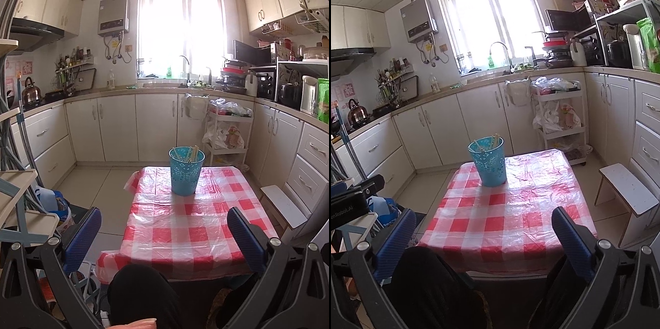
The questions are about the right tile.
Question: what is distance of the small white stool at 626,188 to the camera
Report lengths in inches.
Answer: 23.4 inches

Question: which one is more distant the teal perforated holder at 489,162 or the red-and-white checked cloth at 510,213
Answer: the teal perforated holder

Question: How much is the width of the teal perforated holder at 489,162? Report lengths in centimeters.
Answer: 10.7 centimeters

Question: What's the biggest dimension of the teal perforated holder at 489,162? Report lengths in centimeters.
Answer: 19.9 centimeters

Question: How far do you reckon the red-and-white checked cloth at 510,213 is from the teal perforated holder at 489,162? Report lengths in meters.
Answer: 0.190 meters

